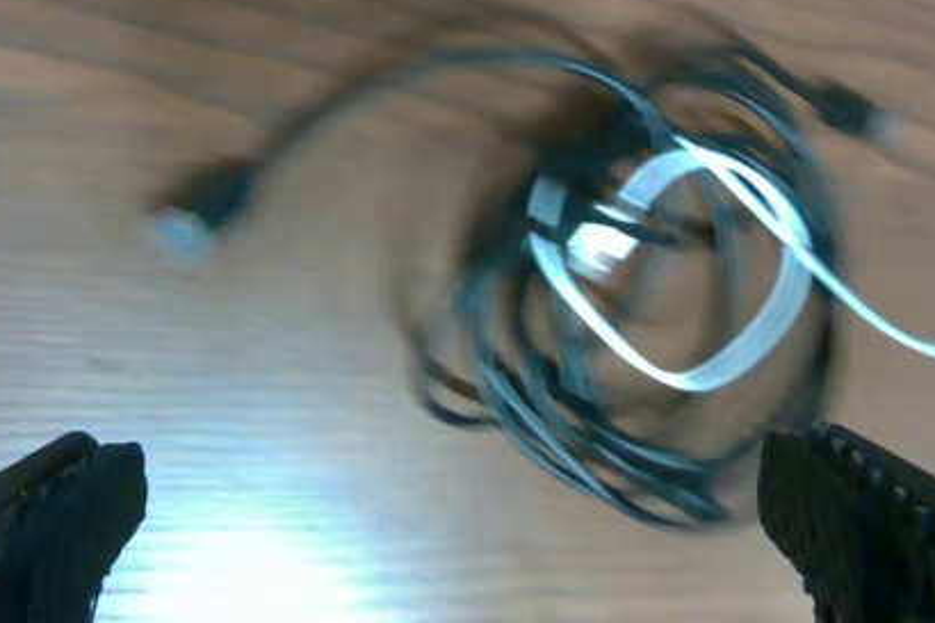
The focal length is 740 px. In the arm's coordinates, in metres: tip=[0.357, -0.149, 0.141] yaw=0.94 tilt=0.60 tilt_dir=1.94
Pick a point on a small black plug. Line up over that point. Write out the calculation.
Small black plug: at (206, 201)
Going straight down, the gripper lands at: (286, 337)
Offset right in the image ≈ -0.025 m
Offset up in the image ≈ 0.043 m
Image right, in the arm's axes = (cos(yaw), sin(yaw)) = (cos(0.94), sin(0.94)) = (0.590, 0.808)
Image up, in the arm's axes = (-sin(yaw), cos(yaw)) = (-0.808, 0.590)
Move = offset right × image right + offset up × image up = -0.025 × (0.590, 0.808) + 0.043 × (-0.808, 0.590) = (-0.049, 0.005) m
Goal = tip + move = (0.357, -0.149) + (-0.049, 0.005) = (0.308, -0.144) m
Distance to move = √((-0.049)² + 0.005²) = 0.049 m
Lined up to begin with (within 0.02 m)? 0.049 ≥ 0.02, so no
